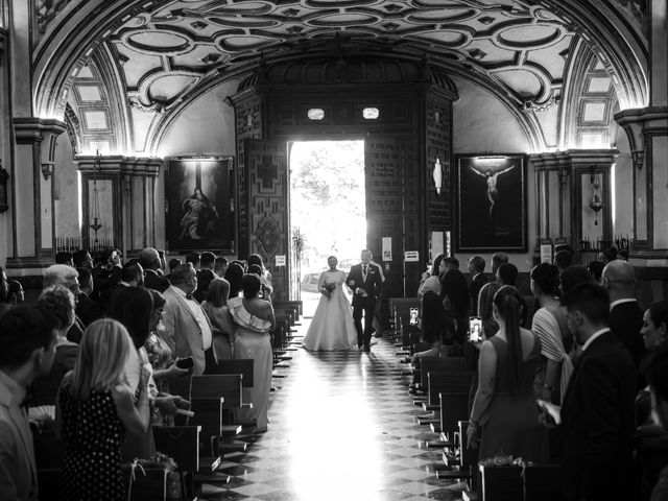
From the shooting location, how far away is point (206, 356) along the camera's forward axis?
28.3 ft

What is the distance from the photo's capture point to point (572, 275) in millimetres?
6121

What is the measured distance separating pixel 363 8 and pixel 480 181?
5831 millimetres

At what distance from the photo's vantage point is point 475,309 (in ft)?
44.8

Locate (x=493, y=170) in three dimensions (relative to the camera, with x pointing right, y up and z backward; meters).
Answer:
(3.63, 1.82, -21.36)

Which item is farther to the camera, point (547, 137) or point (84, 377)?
point (547, 137)

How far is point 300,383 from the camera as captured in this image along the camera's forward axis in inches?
500

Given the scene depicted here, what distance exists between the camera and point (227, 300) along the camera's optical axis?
30.8 feet

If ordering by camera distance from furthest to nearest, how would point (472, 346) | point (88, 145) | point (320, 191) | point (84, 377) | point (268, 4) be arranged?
point (320, 191) > point (88, 145) > point (268, 4) > point (472, 346) > point (84, 377)

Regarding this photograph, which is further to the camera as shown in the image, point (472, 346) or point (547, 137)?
point (547, 137)

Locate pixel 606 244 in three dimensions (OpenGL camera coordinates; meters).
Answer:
(5.67, 0.12, -19.48)

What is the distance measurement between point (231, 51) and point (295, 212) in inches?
550

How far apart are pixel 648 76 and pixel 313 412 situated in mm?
6735

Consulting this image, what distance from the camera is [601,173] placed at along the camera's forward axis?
20188 mm

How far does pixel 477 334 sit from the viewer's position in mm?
7598

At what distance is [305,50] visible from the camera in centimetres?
2016

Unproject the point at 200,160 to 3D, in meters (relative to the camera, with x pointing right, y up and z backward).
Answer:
(-3.02, 2.05, -21.30)

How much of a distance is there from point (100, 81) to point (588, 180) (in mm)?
10510

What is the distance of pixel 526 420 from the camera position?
18.6ft

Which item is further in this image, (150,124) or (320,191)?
(320,191)

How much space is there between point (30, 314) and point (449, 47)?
17.0 meters

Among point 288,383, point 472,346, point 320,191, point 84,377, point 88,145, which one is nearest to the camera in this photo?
point 84,377

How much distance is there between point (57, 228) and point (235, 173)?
13.5ft
